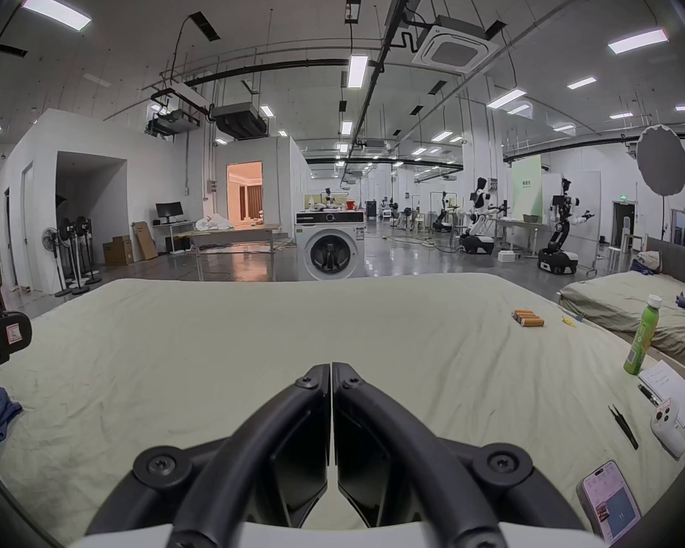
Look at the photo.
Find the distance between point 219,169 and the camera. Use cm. Depth: 612.1 cm.
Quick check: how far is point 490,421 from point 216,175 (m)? roughly 7.789 m
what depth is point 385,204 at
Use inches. Maybe 304.2 in.
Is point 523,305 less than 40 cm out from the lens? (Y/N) N
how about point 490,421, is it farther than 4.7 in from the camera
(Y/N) Y
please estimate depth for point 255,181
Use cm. 660.8 cm, roughly.
